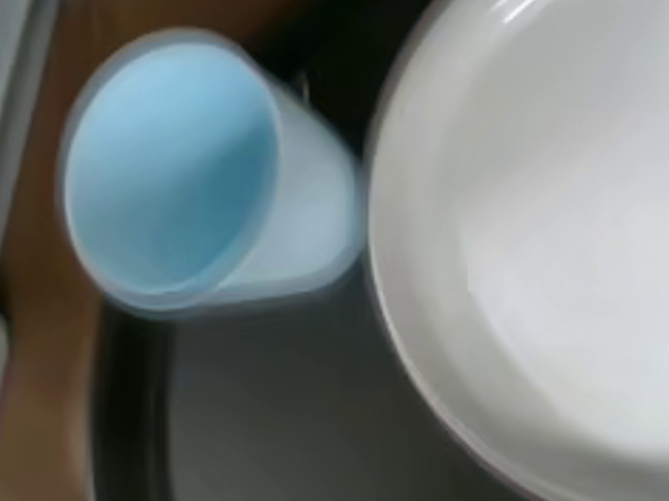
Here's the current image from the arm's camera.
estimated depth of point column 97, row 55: 398 mm.
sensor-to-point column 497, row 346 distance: 298 mm.
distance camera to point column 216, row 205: 309 mm.
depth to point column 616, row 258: 286 mm.
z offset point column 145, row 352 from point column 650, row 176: 75 mm.
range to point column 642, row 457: 274 mm.
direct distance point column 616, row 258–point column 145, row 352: 180 mm.
